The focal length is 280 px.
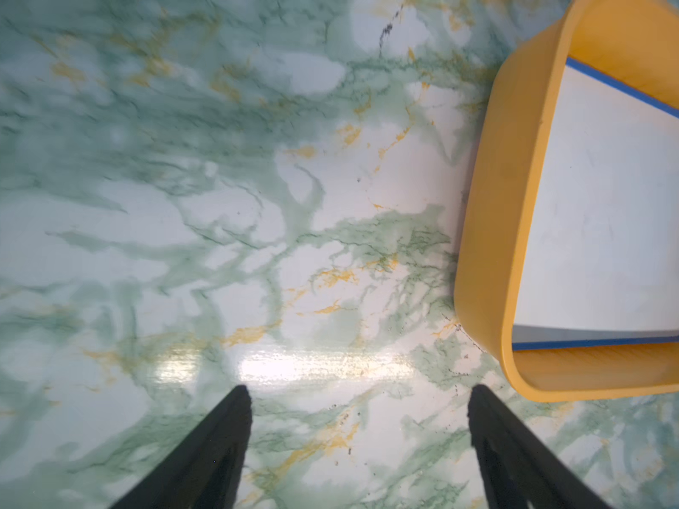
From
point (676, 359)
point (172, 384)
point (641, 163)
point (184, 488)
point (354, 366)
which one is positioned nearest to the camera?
point (184, 488)

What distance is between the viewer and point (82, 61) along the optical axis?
0.144m

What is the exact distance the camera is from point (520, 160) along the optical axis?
16.5 centimetres

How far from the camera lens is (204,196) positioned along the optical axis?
0.171 meters

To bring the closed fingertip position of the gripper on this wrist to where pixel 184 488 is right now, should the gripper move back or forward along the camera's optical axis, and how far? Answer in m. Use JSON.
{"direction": "back", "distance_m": 0.032}

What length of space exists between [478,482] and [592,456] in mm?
179

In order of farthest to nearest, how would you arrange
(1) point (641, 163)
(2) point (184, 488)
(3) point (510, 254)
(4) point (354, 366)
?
(1) point (641, 163), (4) point (354, 366), (3) point (510, 254), (2) point (184, 488)

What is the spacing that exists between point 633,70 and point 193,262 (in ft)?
1.158

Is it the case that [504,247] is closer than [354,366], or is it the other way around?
[504,247]

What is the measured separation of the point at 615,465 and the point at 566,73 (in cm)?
45.5

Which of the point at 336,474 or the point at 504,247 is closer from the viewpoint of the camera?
the point at 504,247

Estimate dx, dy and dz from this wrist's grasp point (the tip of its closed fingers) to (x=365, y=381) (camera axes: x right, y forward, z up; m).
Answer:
(0.016, 0.130, -0.047)

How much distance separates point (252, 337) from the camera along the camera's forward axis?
19.5 centimetres

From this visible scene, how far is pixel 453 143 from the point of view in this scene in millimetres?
213

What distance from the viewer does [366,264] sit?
21.0cm

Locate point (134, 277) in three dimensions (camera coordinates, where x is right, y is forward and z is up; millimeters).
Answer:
(-116, 169, -12)

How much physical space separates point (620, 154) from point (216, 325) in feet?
1.163

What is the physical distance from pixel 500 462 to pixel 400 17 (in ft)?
0.753

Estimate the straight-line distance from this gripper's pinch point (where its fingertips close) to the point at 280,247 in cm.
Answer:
11.4

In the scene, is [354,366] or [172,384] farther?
[354,366]

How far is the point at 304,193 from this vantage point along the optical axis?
188mm

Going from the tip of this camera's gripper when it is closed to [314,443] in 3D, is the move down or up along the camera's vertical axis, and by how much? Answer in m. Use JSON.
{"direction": "down", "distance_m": 0.087}

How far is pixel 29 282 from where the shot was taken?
0.510ft

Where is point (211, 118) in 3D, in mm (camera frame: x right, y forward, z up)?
(-73, 164, 74)

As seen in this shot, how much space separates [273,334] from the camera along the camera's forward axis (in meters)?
0.199

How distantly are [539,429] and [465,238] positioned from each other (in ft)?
0.785

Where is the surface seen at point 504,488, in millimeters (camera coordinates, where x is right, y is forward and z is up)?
(45, 79, -60)
